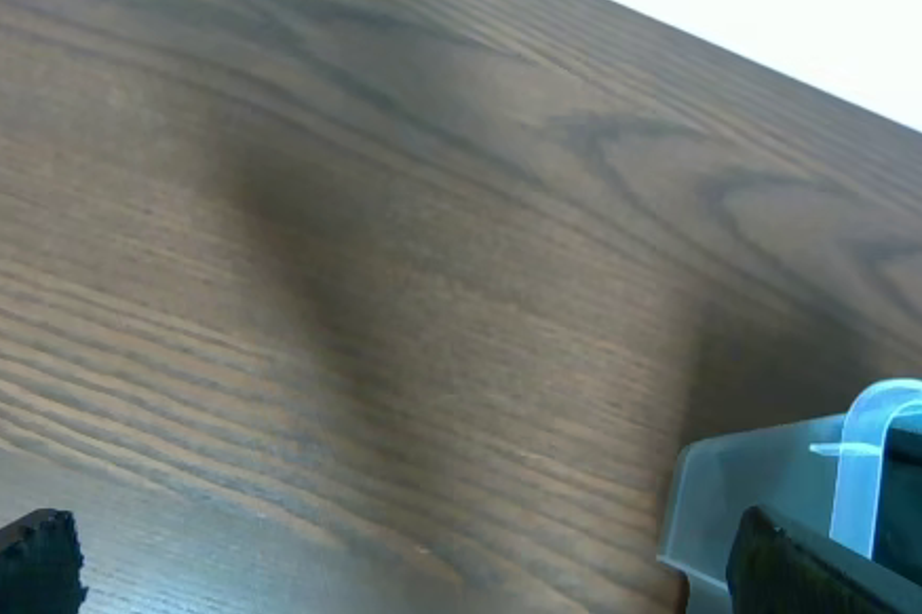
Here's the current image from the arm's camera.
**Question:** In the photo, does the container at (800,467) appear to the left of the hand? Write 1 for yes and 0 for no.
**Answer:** 0

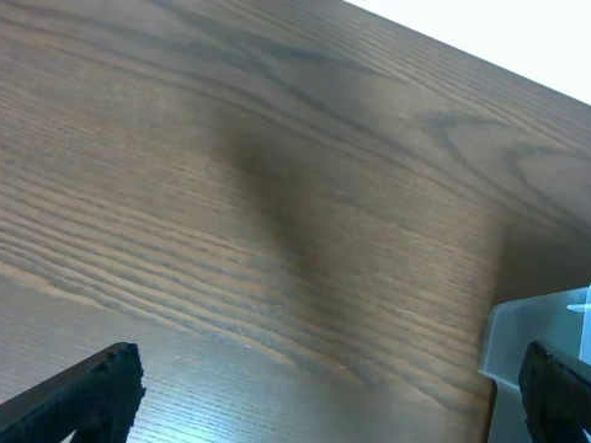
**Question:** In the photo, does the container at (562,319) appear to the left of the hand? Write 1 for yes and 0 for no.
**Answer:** 0

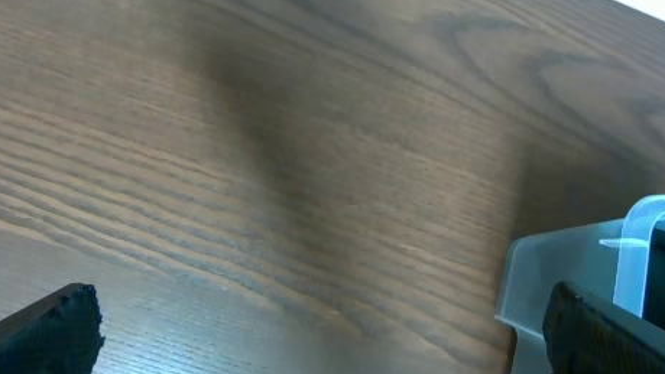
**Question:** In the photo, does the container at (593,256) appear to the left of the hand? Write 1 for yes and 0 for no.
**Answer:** 0

